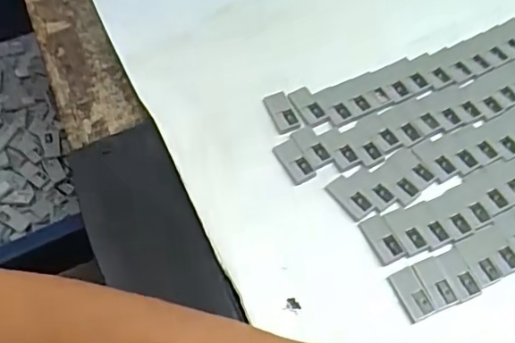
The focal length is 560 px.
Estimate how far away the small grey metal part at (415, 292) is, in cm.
28.8
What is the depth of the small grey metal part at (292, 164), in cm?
32.0
